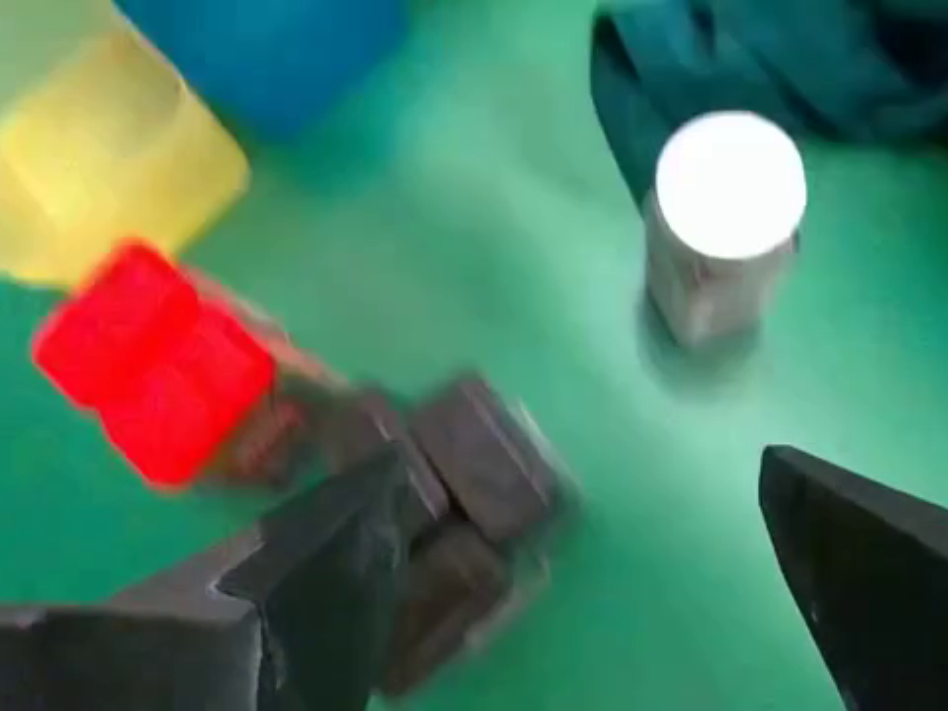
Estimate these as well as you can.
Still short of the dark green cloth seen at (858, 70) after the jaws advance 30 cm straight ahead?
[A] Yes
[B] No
[B]
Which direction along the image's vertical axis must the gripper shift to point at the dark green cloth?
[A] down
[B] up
[B]
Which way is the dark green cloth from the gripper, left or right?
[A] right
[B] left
[A]
